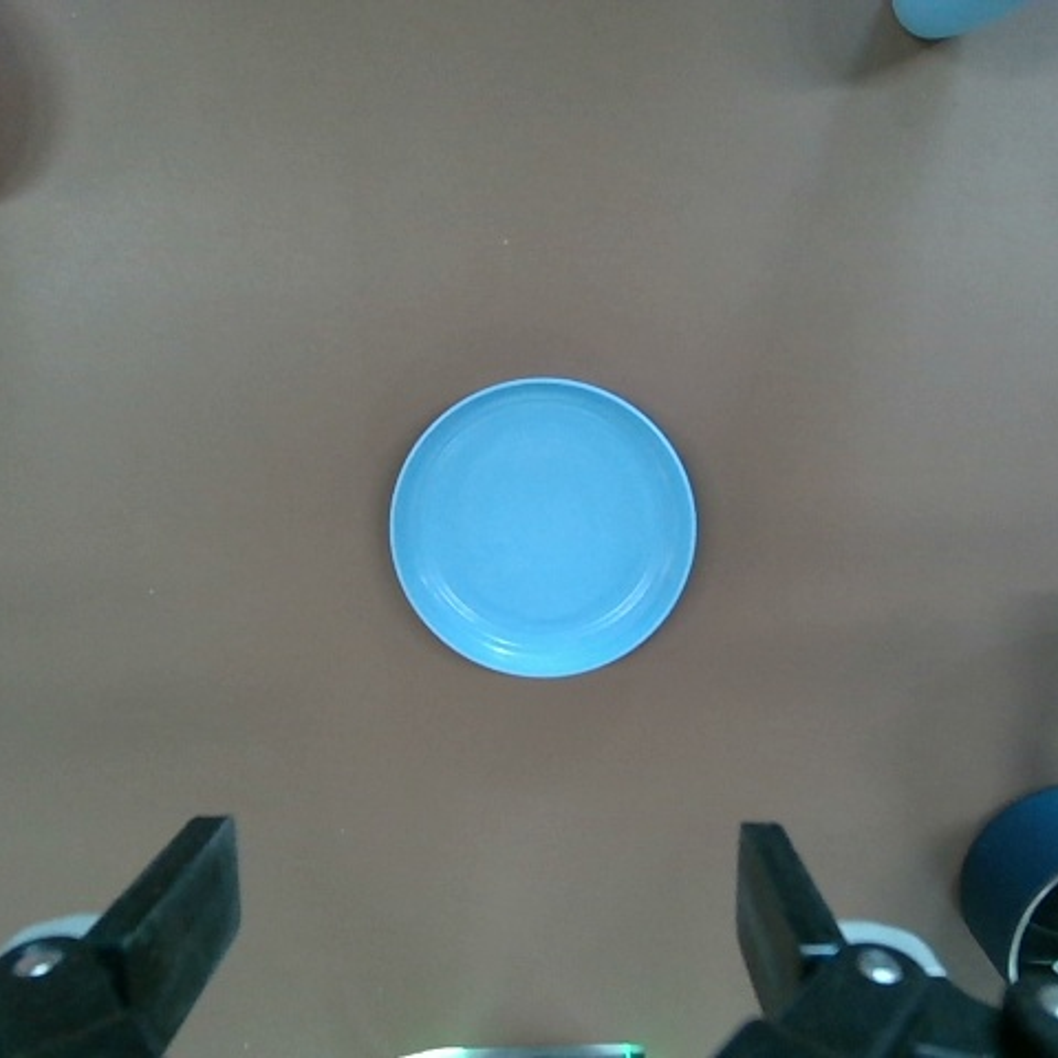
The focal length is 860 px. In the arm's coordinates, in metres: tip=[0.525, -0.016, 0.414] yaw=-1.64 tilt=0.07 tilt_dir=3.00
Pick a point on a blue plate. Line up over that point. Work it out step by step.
Blue plate: pixel (543, 523)
Going straight down, the gripper lands at: (533, 505)
Error right in the picture ~ 0.006 m
Error up in the picture ~ -0.012 m
Picture right, in the arm's axes = (cos(yaw), sin(yaw)) = (cos(-1.64), sin(-1.64)) = (-0.069, -0.998)
Picture up, in the arm's axes = (-sin(yaw), cos(yaw)) = (0.998, -0.069)
Move = error right * picture right + error up * picture up = 0.006 * (-0.069, -0.998) + (-0.012) * (0.998, -0.069) = (-0.012, -0.005) m
Goal = tip + move = (0.525, -0.016) + (-0.012, -0.005) = (0.513, -0.021) m
Length of the move = sqrt((-0.012)**2 + (-0.005)**2) = 0.013 m
Lined up to begin with (within 0.02 m)? 0.013 < 0.02, so yes
